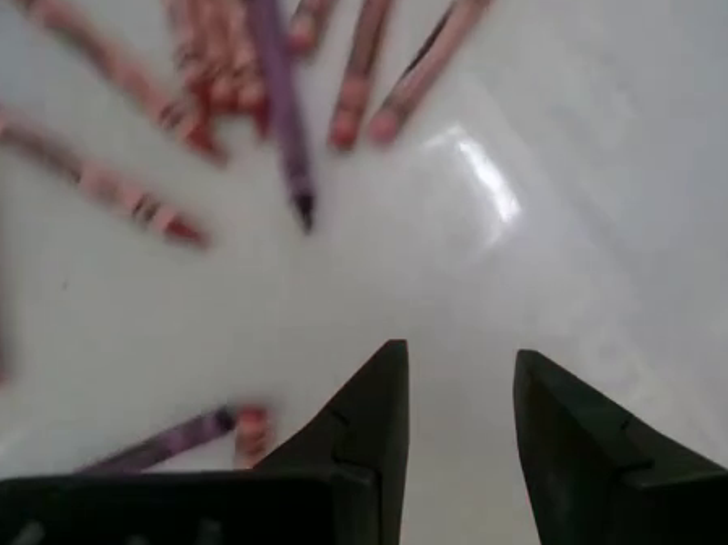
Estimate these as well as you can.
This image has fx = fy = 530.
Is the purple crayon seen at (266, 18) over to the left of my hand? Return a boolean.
True
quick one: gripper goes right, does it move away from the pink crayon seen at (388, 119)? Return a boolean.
True
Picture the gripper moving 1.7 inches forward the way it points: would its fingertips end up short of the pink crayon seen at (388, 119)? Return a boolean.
True
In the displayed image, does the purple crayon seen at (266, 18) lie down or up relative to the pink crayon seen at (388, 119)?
Up
